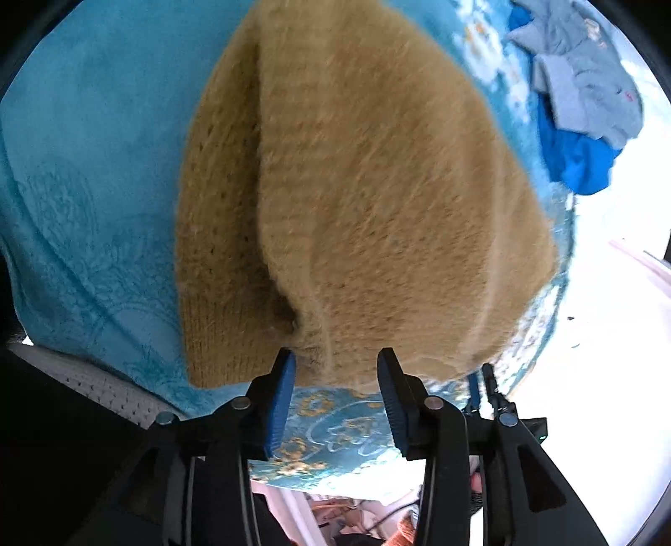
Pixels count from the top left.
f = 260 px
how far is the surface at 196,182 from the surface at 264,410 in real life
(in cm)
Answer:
Roughly 7.9 cm.
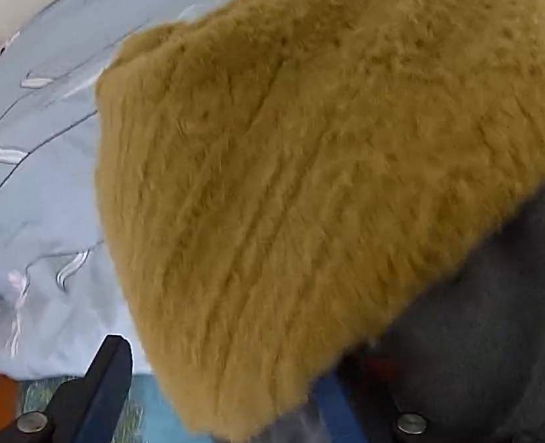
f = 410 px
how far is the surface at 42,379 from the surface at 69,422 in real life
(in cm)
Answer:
Roughly 72.9 cm.
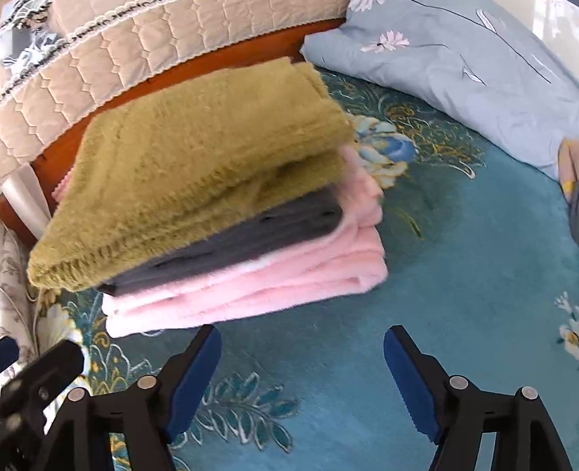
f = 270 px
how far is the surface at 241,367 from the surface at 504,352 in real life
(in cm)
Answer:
Roughly 23.4 cm.
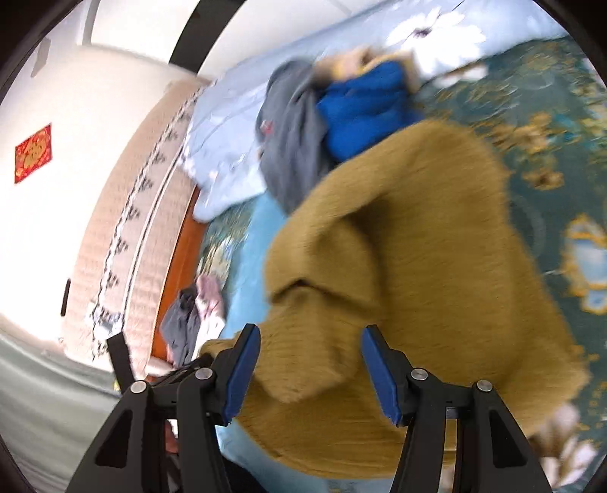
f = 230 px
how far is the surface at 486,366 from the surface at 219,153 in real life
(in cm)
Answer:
Roughly 96.3 cm.
